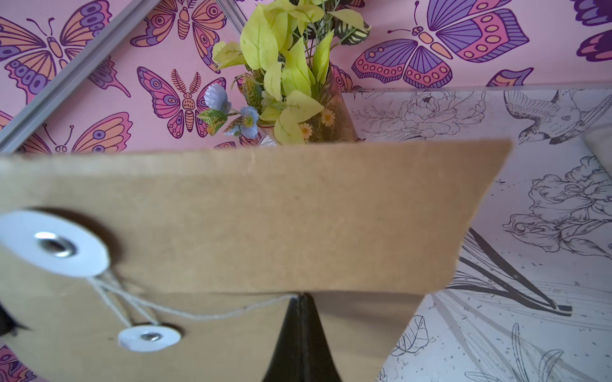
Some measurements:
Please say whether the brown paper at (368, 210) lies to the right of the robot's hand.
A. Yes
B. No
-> A.
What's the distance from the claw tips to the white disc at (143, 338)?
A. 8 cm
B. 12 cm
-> A.
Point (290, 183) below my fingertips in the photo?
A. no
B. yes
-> A.
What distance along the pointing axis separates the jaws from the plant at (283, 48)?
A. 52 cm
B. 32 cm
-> B.
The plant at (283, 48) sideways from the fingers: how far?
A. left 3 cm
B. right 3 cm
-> A.
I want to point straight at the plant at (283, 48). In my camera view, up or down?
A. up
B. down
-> A.
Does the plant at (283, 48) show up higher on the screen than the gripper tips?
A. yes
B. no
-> A.
